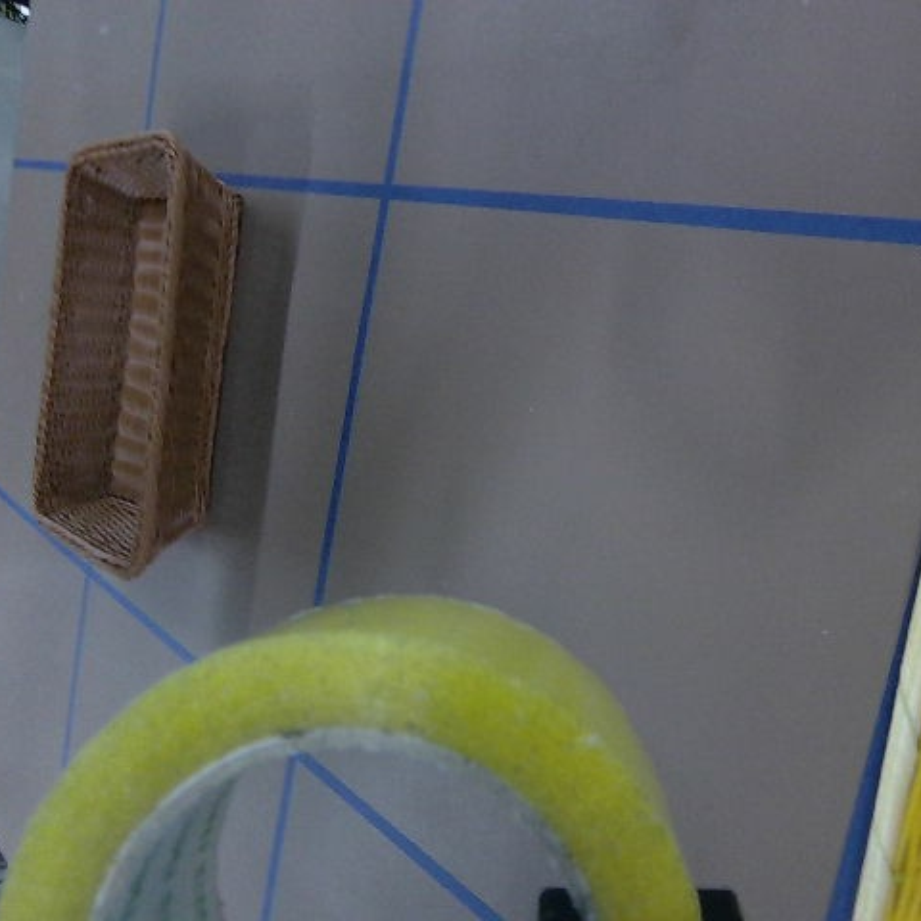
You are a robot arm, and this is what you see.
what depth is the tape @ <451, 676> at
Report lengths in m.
0.108 m.
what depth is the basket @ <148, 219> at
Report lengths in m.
0.759 m.
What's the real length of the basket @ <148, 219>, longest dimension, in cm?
32.7 cm.
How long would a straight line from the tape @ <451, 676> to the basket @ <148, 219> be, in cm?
77.0 cm.
